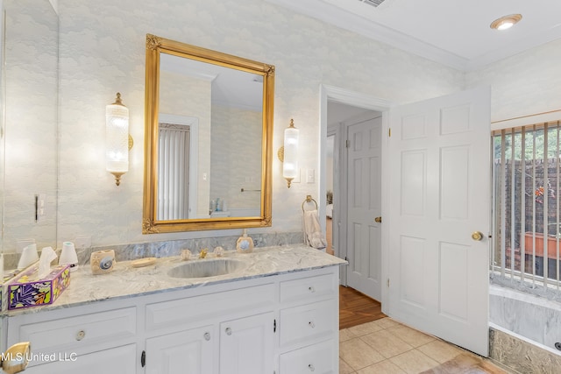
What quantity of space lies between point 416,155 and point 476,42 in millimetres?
1380

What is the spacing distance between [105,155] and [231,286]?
3.45 feet

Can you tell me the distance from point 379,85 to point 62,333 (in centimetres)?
287

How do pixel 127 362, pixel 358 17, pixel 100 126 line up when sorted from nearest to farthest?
1. pixel 127 362
2. pixel 100 126
3. pixel 358 17

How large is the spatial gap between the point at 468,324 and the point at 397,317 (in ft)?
2.07

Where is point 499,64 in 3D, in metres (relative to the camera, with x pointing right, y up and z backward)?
(2.38, 1.34, -2.92)

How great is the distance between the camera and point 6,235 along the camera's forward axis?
1070mm

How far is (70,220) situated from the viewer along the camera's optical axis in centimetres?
150

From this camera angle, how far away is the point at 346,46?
2.42m

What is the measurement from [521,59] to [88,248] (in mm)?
4081

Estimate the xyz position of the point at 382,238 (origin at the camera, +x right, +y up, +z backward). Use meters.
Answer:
(1.07, -0.54, -2.81)

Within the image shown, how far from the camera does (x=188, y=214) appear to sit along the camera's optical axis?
1785mm

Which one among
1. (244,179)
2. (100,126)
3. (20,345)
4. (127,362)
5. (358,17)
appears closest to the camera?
(20,345)

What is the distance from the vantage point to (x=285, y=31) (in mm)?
2127

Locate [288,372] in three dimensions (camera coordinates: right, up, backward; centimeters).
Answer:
(5, -106, -153)

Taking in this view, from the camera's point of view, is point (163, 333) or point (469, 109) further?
point (469, 109)

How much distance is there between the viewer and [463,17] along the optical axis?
92.0 inches

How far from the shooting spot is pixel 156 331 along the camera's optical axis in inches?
48.1

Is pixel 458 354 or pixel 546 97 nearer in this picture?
pixel 458 354

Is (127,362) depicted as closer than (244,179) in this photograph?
Yes

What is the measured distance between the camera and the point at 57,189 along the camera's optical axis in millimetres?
1473

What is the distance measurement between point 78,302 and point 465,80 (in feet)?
13.6

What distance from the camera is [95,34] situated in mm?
1547
